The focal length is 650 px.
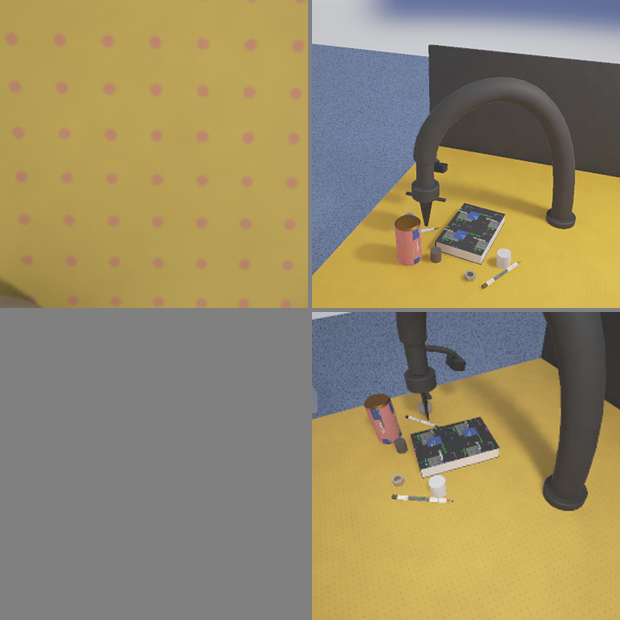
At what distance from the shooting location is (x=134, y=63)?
15.1 centimetres

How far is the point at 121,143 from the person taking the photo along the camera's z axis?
0.510 ft

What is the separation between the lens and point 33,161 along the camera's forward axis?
0.523 ft

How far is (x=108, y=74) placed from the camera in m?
0.152

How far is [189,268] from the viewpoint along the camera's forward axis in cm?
16.1

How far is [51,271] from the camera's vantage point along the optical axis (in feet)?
0.544

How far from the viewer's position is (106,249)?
163 millimetres

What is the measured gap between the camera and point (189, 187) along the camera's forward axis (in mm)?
156

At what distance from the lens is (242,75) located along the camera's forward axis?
0.486 feet
